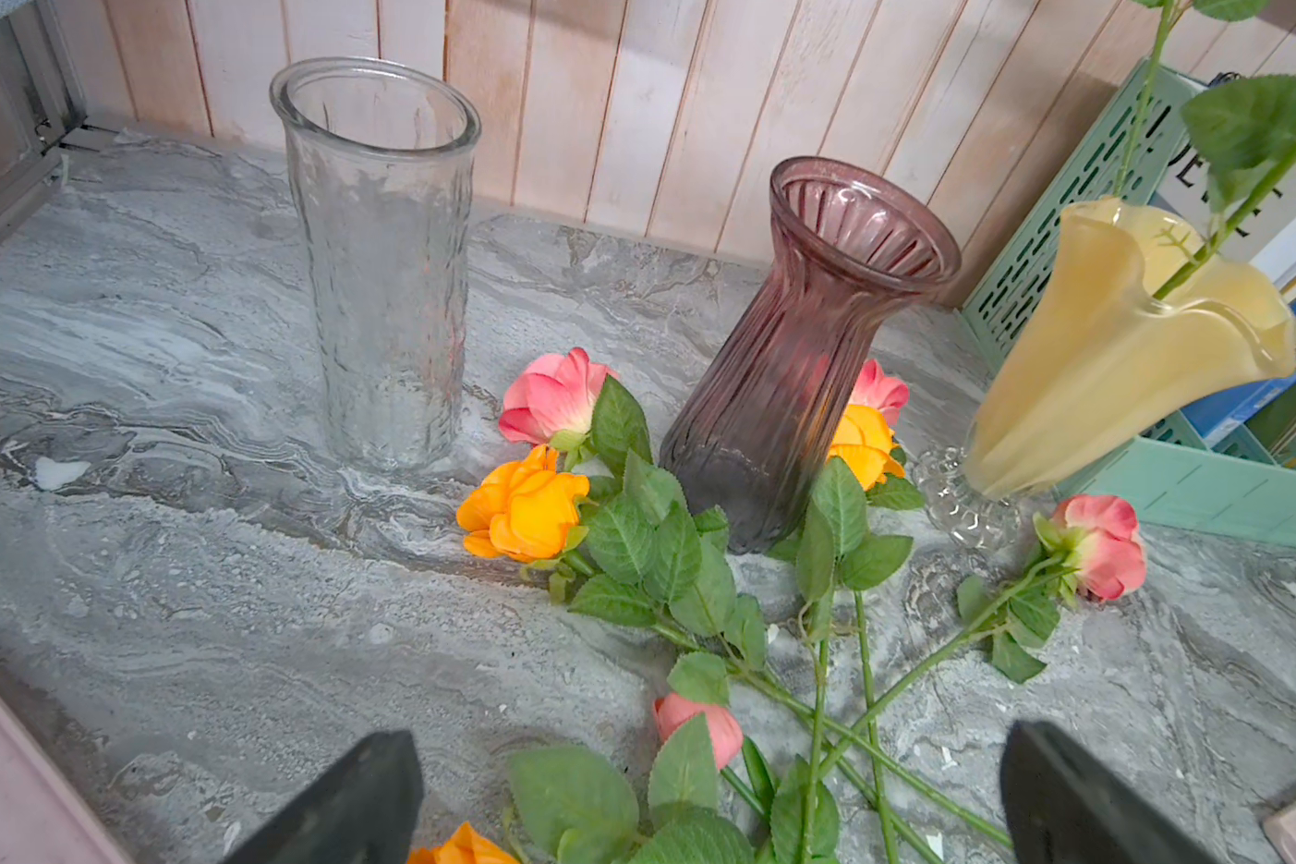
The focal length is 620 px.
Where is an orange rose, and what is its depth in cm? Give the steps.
Pixel: (518, 515)
Opposite edges: (486, 478), (564, 547)
Size in pixels = sqrt((564 - 486)**2 + (547 - 478)**2) = 104 px
Actual size ~ 5.3 cm
Distance = focal length * actual size / size in pixels = 620 * 5.3 / 104 = 31.6 cm
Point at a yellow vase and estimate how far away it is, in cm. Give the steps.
Pixel: (1116, 357)
Opposite edges: (1059, 240), (1145, 428)
Size in pixels = sqrt((1145 - 1059)**2 + (428 - 240)**2) = 207 px
Actual size ~ 11.5 cm
Distance = focal length * actual size / size in pixels = 620 * 11.5 / 207 = 34.4 cm
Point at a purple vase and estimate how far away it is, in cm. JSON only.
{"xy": [777, 438], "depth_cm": 33.9}
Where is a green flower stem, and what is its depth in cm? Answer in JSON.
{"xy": [888, 831], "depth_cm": 31.3}
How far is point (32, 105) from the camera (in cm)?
44.5
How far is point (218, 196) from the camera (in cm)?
46.5
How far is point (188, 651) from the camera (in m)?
0.278
